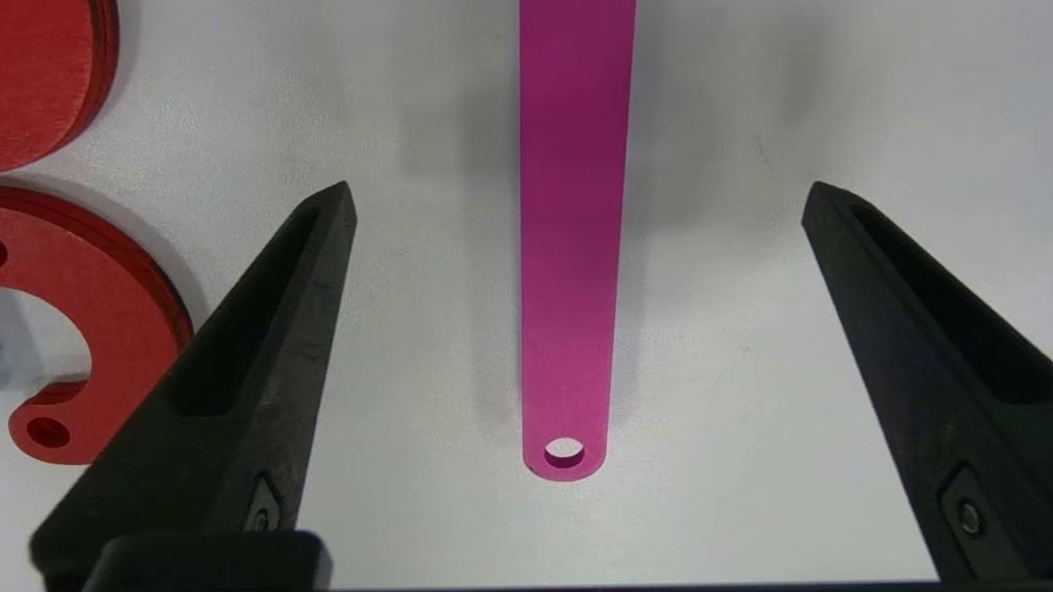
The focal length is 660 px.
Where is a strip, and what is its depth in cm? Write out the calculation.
Location: (572, 125)
Opposite edges: (520, 173), (625, 177)
Apparent size = sqrt((625 - 520)**2 + (177 - 173)**2) = 105 px
Real size ~ 2.0 cm
Distance from the camera = focal length * real size / apparent size = 660 * 2.0 / 105 = 12.6 cm
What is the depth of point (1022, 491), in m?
0.07
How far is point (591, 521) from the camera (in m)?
0.18
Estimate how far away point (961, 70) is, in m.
0.13
